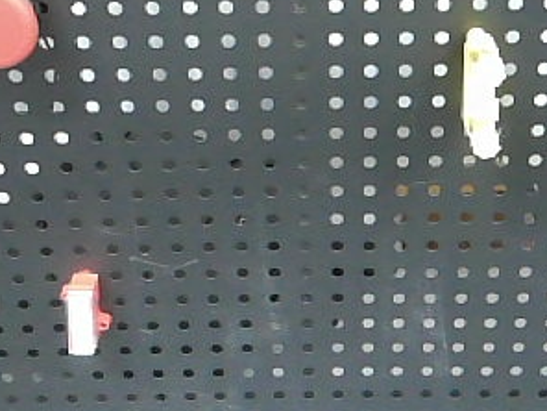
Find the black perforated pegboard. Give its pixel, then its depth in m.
(182, 110), 0.416 m
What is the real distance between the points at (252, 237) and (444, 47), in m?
0.135
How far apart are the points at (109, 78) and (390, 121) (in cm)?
12.9
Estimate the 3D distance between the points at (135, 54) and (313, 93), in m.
0.081
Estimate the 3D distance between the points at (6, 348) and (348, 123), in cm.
22.1
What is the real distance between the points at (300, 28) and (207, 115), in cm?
6.0
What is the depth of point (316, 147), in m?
0.429
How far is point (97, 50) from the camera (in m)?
0.401
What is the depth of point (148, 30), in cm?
39.6
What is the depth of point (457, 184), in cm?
43.7
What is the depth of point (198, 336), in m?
0.475
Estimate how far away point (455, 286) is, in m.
0.461
